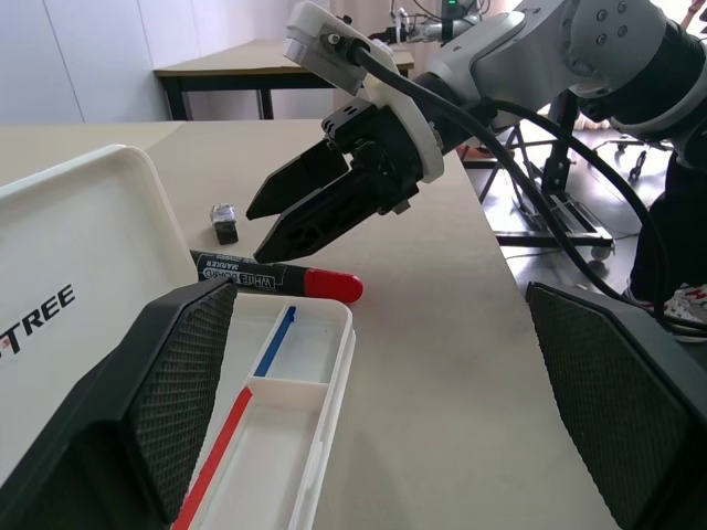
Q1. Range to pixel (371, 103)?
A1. 0.235 m.

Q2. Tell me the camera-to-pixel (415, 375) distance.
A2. 0.210 m.

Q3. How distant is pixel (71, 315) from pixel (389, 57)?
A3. 0.178 m.

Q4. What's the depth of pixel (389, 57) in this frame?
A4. 0.208 m.

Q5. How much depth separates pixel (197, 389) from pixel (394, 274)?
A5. 0.211 m.

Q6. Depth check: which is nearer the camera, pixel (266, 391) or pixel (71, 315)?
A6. Pixel (71, 315).

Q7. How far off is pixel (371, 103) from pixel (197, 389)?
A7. 0.197 m.

